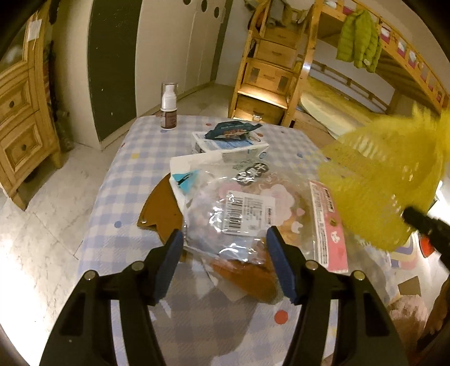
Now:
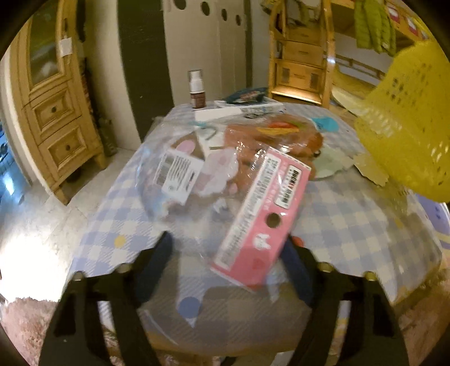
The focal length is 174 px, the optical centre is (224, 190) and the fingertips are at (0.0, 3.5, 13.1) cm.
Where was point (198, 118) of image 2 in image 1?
[176, 167]
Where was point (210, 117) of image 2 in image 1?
[188, 164]
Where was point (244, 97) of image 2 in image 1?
[227, 134]
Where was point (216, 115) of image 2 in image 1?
[196, 161]
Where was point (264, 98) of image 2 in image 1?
[248, 135]
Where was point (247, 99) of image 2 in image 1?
[230, 136]
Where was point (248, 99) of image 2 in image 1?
[231, 136]
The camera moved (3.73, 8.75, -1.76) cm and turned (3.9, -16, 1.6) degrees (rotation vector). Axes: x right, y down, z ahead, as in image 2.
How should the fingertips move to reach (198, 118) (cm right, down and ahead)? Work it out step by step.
Match in image 1: (176, 167)
Lens distortion: too large to triangulate
Depth ≈ 22.6 cm
Right of the camera ≈ -3.5 cm
Down from the camera ≈ -10.1 cm
Offset = (right, down, depth) - fingertips = (-3.5, -10.1, 22.6) - (0.0, 3.5, 13.1) = (-3.5, -13.6, 9.5) cm
Between the fingers? no
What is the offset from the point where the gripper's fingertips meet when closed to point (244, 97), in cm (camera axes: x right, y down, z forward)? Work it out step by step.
Match in image 1: (227, 134)
Lens distortion: too large to triangulate
Depth ≈ 26.0 cm
Right of the camera ≈ 3.3 cm
Down from the camera ≈ -15.5 cm
Offset = (right, down, depth) - fingertips = (3.3, -15.5, 26.0) - (0.0, 3.5, 13.1) = (3.3, -19.0, 12.9) cm
Between the fingers? no
